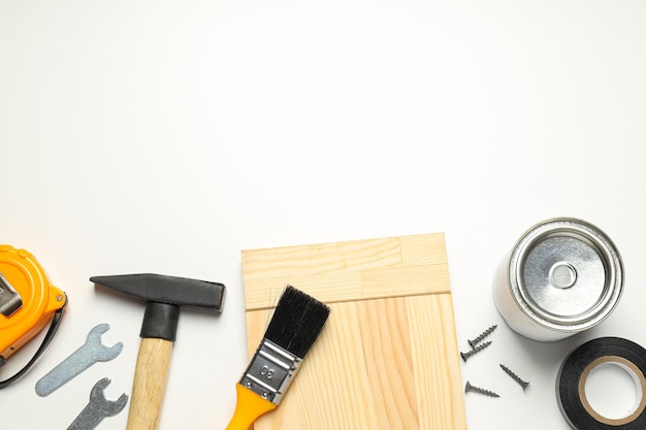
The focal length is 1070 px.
the hammer head at (167, 290) → the metal can at (558, 279) length (inches) = 10.9
width of the metal can at (558, 279) in scene (inches) = 3.1
the hammer head end-to-end length (inches) = 3.8
the black bristle at (296, 322) aperture needed (inches) = 1.4
the metal can at (558, 279) depth estimate (inches) = 29.3
